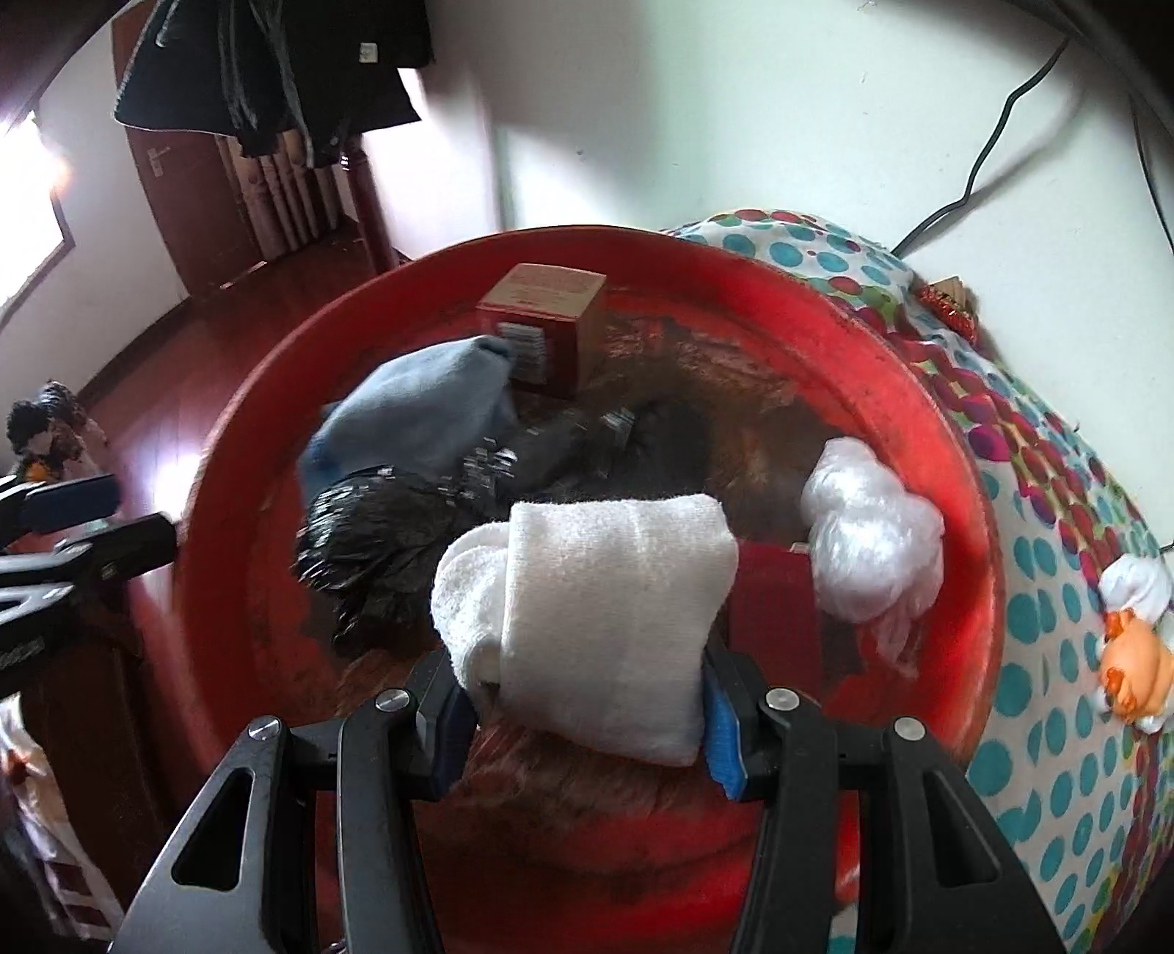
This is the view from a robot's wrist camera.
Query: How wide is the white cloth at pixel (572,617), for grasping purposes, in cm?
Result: 5.9 centimeters.
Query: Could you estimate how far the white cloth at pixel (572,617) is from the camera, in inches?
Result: 3.4 inches.
